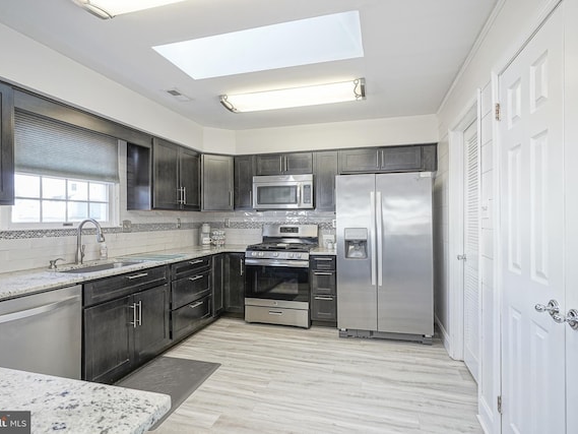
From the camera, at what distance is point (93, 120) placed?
2705mm

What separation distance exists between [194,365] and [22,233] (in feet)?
5.70

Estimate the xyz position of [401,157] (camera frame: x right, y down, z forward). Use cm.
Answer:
(136, -73, 386)

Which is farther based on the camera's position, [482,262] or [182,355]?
[182,355]

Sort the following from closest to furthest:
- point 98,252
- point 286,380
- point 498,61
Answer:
1. point 498,61
2. point 286,380
3. point 98,252

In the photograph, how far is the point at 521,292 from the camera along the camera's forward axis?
153 centimetres

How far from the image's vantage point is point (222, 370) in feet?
8.97

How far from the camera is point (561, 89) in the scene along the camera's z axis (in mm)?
1189

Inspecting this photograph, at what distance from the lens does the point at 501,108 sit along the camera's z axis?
1768 millimetres

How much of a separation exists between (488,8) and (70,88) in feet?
9.58

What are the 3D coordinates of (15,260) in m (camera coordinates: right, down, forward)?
(-2.04, 0.33, 2.34)

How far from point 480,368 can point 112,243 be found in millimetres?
3350

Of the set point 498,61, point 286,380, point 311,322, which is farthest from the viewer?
point 311,322

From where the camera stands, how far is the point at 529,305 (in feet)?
4.76

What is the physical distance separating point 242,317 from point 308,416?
215 cm

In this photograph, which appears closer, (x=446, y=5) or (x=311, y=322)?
(x=446, y=5)

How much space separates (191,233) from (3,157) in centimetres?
267

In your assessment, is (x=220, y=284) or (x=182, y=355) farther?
(x=220, y=284)

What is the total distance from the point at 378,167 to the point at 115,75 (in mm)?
2935

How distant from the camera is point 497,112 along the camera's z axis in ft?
5.92

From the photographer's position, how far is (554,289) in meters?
1.24

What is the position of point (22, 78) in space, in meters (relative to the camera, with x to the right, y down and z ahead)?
(-1.78, -0.92, 2.10)

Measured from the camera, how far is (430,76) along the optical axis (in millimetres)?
2771
